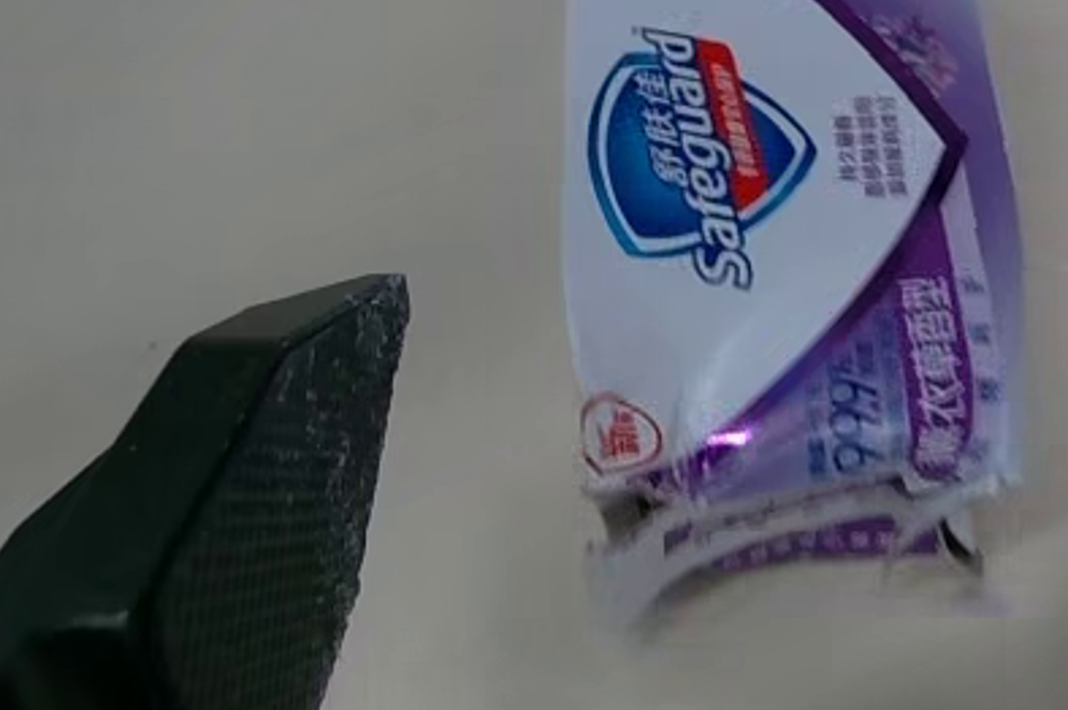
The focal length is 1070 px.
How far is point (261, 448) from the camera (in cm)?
6.8
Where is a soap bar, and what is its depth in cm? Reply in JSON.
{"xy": [795, 226], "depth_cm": 12.6}
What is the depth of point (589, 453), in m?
0.114
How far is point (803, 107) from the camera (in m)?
0.136
